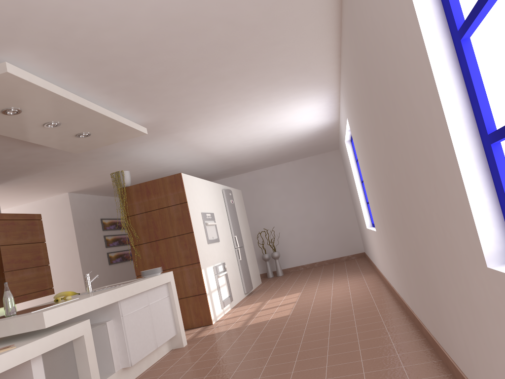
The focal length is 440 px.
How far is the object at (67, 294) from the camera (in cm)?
358.5
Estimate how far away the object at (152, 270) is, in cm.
465.5
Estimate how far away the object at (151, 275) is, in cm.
465.0
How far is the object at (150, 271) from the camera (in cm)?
465.4
